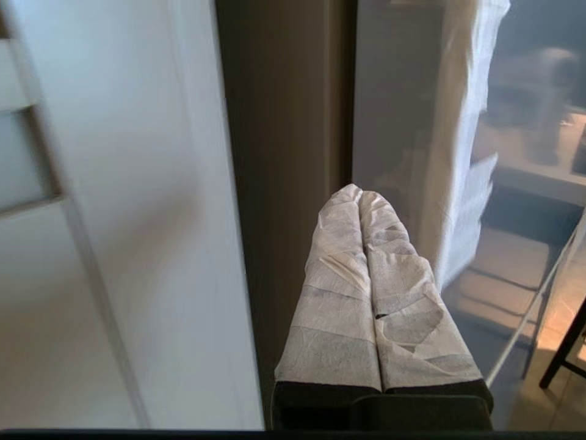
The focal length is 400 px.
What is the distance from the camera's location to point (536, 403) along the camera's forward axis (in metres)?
1.190

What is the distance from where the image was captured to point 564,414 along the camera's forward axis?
3.788ft

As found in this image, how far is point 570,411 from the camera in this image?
1.162m

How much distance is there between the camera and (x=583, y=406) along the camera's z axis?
1.173m
